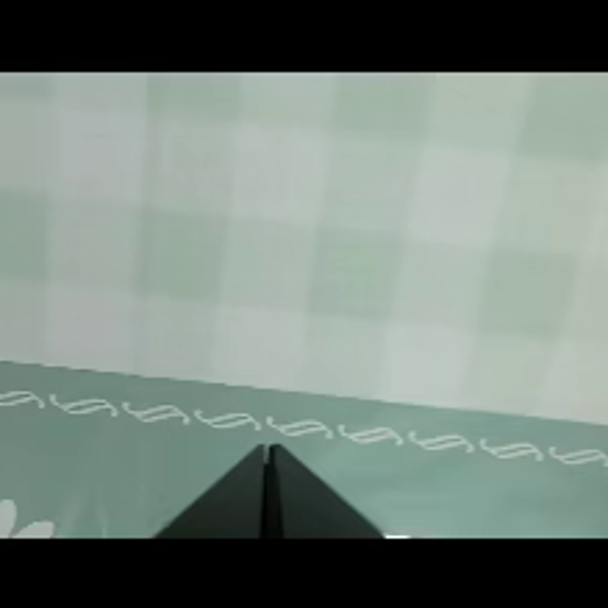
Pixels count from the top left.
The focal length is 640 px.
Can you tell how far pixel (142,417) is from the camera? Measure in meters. I'd estimate 0.32 meters.
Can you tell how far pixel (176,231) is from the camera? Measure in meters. I'd estimate 0.29 meters.
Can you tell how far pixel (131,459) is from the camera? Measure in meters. I'd estimate 0.32 meters.
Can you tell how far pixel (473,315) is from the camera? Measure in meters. I'd estimate 0.31 meters.
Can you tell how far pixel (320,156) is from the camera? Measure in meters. I'd estimate 0.29 meters.
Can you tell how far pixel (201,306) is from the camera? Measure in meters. I'd estimate 0.30 meters.
